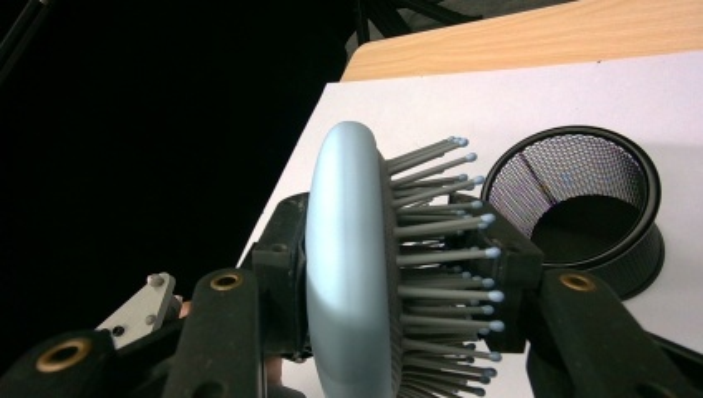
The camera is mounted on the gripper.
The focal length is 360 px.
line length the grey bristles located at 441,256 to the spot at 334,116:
50.5 cm
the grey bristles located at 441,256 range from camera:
8.5 cm
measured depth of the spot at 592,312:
6.3 cm
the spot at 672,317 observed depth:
22.4 cm
